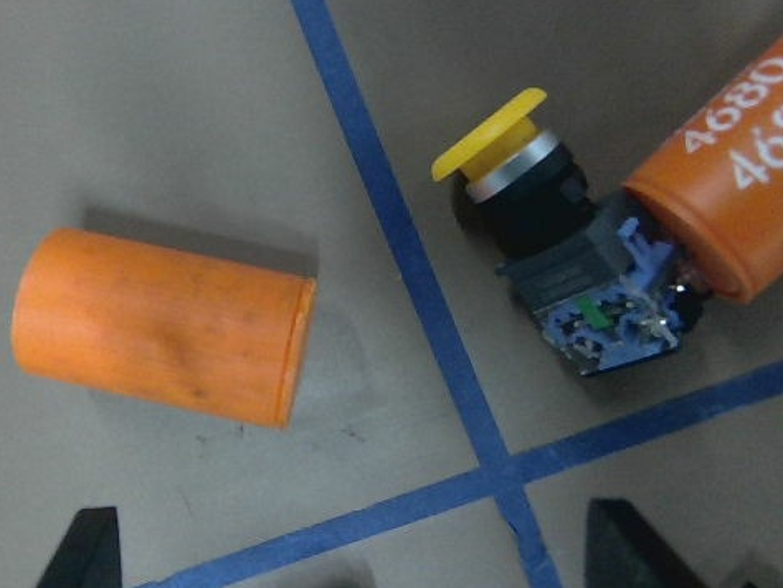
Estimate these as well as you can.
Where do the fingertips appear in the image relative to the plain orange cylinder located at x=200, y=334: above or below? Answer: below
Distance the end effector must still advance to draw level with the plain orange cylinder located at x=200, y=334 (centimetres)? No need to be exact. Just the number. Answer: 5
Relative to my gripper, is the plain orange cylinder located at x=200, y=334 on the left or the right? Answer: left
